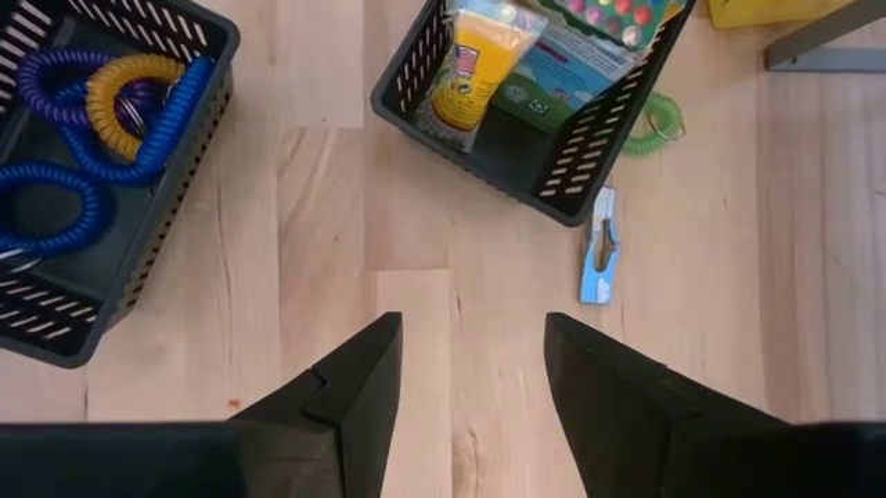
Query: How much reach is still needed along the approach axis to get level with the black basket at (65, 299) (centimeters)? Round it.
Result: I'd say 10 centimeters.
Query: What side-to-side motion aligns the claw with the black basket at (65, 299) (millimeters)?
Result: Maybe 192 millimeters to the left.
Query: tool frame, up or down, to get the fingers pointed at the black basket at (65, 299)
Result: Move the gripper down.
